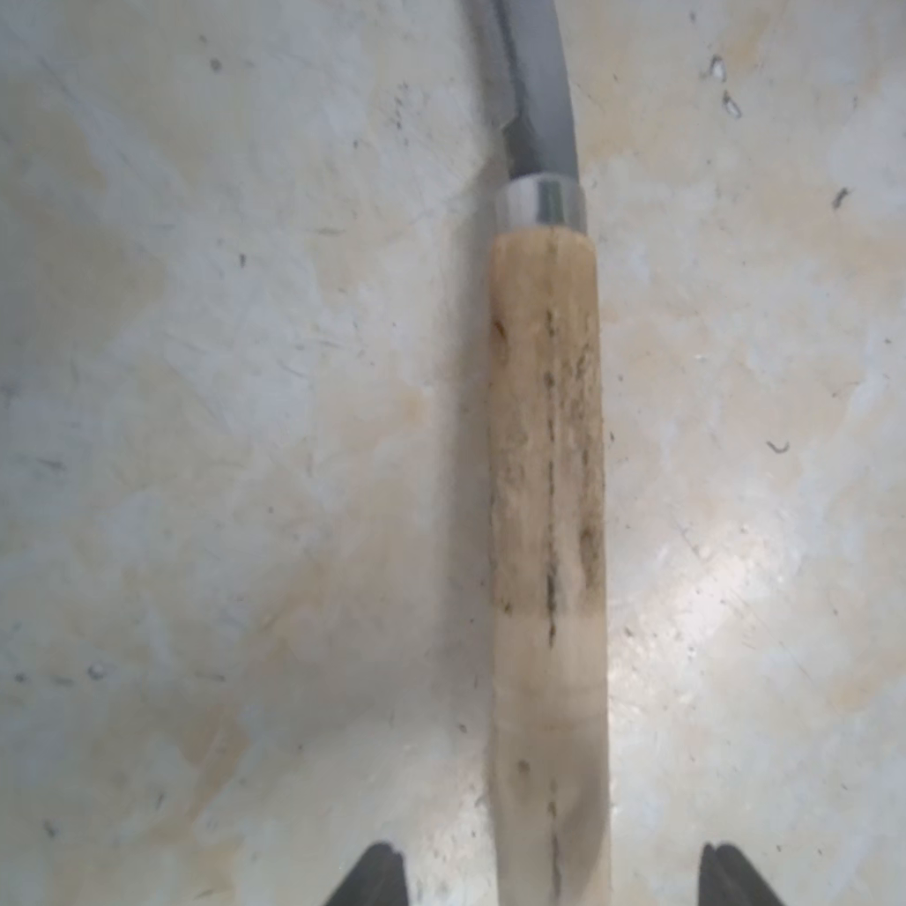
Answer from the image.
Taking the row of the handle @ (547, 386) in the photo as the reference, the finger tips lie below it.
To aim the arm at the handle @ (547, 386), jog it 0 cm right and 6 cm up.
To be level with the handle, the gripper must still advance 4 cm.
